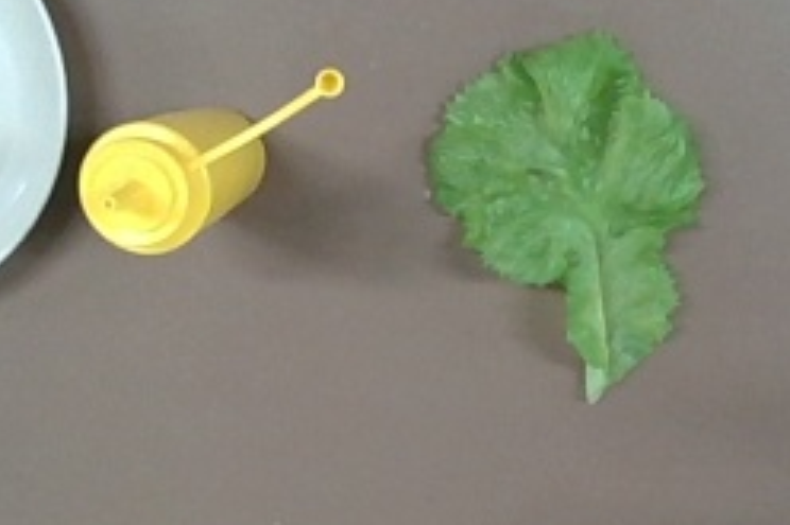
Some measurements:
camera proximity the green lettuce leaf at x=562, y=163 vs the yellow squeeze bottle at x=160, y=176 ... the yellow squeeze bottle
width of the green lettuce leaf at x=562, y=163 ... 11.1 centimeters
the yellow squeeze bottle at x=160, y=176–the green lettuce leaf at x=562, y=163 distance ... 20.7 centimeters
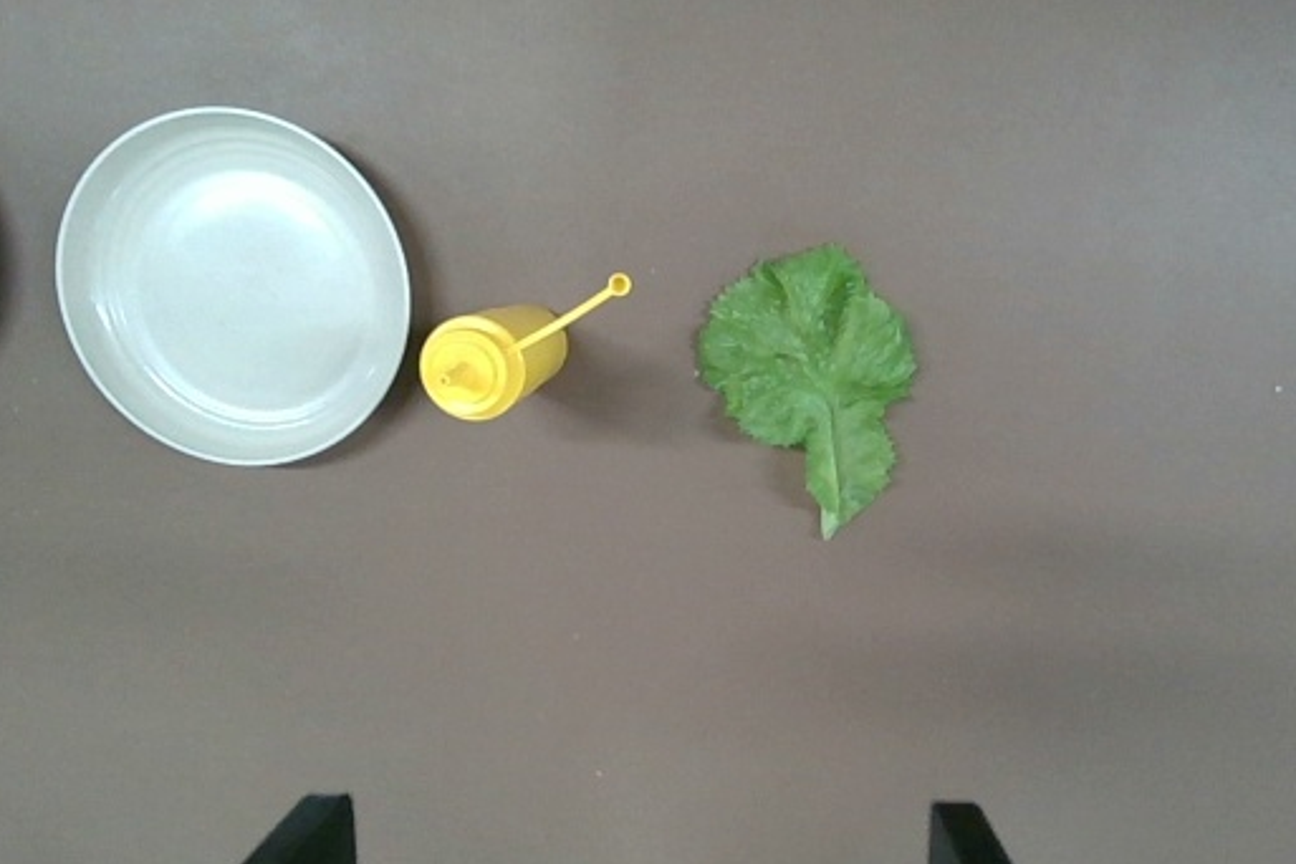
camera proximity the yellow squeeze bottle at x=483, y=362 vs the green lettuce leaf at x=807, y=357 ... the yellow squeeze bottle
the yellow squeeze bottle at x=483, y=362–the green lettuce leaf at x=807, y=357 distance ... 21.0 centimeters
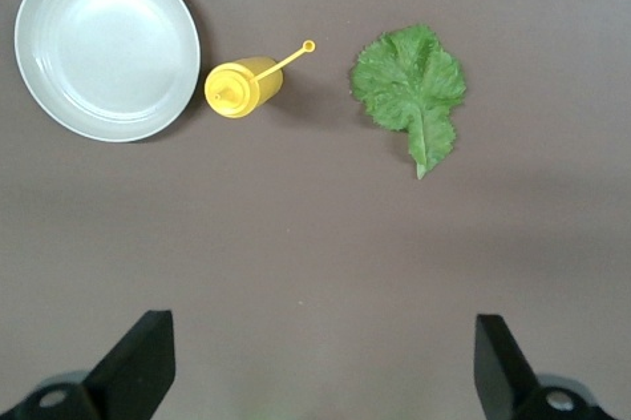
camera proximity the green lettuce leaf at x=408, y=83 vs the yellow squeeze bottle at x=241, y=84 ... the yellow squeeze bottle
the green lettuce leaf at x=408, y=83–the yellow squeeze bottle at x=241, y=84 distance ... 20.7 centimeters
